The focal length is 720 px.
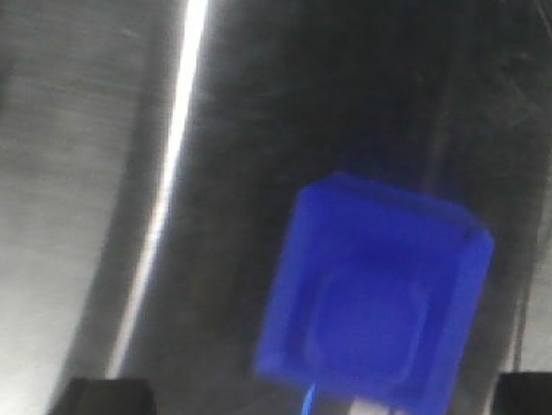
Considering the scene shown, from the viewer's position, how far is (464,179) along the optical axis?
22.2 centimetres

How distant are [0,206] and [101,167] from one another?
0.118 ft

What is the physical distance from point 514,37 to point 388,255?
0.089 m

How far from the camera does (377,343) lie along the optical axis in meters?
0.173

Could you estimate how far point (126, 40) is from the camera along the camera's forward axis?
0.236 m

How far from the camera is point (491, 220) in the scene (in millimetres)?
222

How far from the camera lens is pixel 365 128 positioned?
226 millimetres

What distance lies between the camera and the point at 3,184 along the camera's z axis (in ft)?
0.800

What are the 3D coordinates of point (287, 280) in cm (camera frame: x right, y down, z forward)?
(0.3, 1.8, 17.5)

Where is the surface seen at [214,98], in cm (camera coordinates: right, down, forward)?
(-1.9, -3.4, 23.3)

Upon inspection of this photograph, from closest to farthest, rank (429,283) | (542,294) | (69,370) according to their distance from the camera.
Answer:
(429,283)
(542,294)
(69,370)

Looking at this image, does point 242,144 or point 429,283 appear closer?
point 429,283

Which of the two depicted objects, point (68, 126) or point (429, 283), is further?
point (68, 126)

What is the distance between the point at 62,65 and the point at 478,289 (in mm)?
149

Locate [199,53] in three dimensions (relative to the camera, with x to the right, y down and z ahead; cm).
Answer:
(-2.4, -4.9, 23.3)

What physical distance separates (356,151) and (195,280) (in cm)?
6.7

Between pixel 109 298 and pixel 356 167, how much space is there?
92mm

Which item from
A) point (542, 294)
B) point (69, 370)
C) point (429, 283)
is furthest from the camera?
point (69, 370)

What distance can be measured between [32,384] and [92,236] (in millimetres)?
54

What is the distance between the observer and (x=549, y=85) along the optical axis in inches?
8.59

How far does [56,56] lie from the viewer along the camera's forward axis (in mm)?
240

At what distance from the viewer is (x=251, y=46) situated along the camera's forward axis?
0.231 meters

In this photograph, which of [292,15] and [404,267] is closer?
[404,267]
